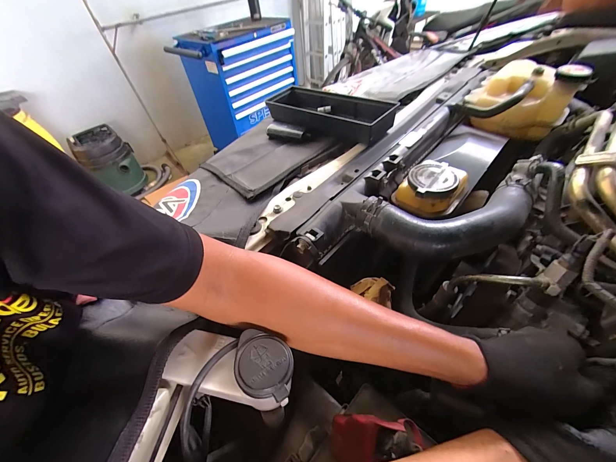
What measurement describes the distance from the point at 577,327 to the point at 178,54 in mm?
1865

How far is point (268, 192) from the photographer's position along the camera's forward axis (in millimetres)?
442

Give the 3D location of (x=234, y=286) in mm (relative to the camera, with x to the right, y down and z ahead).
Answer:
(-69, 52, 253)

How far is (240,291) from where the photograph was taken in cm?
25.4

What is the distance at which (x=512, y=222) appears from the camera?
323 mm

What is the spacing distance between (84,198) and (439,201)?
0.380 meters

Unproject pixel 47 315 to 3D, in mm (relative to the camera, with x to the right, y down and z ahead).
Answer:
(-189, 61, 197)

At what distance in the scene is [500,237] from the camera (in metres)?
0.321

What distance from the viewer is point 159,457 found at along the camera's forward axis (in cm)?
22.2

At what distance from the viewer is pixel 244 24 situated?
1.591 m

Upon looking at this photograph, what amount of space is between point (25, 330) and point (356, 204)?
343mm

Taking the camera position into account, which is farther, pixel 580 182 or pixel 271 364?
pixel 580 182

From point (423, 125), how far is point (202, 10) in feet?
5.767

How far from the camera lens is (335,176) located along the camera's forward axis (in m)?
0.446

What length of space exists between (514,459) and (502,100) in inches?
21.47

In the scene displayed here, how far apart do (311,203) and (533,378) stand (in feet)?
0.997

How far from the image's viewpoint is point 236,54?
150.4 cm

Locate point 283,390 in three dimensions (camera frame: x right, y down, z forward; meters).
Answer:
(-0.020, 0.133, 0.225)

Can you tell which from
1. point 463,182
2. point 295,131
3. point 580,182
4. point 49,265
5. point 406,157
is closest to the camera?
point 49,265

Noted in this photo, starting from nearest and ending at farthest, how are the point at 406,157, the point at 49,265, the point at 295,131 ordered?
the point at 49,265, the point at 406,157, the point at 295,131

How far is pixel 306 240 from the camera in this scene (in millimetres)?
350

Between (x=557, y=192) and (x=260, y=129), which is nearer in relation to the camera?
(x=557, y=192)

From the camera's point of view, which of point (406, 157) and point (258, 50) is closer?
point (406, 157)
